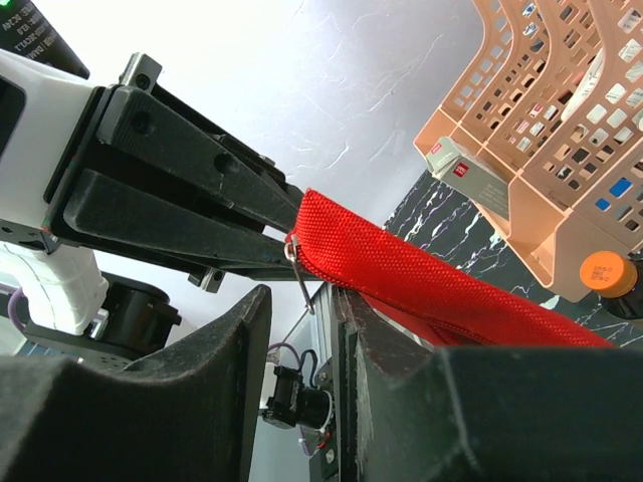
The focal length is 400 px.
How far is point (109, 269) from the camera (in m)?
0.82
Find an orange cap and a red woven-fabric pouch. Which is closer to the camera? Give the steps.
Orange cap: at (608, 273), depth ~ 26.0 cm
Red woven-fabric pouch: at (447, 306), depth ~ 12.7 cm
Comparison: 12.7 < 26.0
Answer: red woven-fabric pouch
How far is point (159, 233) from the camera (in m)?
0.15
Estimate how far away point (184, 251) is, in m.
0.15
